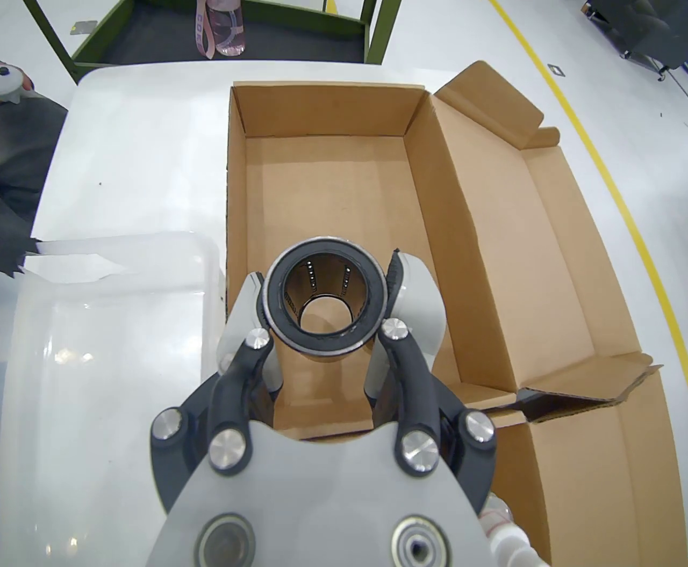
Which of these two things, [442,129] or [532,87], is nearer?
[442,129]

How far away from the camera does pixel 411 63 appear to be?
1318mm

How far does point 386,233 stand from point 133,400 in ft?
0.951

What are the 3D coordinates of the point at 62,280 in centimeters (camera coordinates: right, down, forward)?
(-22.5, 0.5, 19.7)

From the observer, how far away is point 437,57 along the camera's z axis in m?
1.375

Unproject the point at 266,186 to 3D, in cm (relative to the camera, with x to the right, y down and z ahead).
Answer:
(-8.0, -9.9, 29.0)

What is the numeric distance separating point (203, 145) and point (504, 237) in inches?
13.86

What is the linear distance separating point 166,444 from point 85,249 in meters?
0.167

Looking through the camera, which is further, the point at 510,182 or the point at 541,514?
the point at 510,182

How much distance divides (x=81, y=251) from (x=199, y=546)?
7.77 inches

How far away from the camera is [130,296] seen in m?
0.240

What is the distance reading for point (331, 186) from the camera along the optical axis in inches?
11.75

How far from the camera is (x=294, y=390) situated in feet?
0.754

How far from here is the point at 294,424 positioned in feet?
0.577

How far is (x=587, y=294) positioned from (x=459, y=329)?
0.213 m

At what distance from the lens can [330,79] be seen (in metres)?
0.356

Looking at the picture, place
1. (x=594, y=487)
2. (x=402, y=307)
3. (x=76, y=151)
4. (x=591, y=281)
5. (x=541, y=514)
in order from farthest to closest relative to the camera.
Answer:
(x=591, y=281), (x=76, y=151), (x=594, y=487), (x=541, y=514), (x=402, y=307)

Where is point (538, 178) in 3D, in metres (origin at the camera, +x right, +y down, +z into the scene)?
(0.295, -0.139, 0.358)

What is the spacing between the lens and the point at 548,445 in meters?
0.182

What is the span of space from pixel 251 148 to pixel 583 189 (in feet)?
5.491

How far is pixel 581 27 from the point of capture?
192.6cm

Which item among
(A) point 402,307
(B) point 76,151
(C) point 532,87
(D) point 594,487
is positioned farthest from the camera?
(C) point 532,87

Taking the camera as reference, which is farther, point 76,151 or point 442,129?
point 76,151
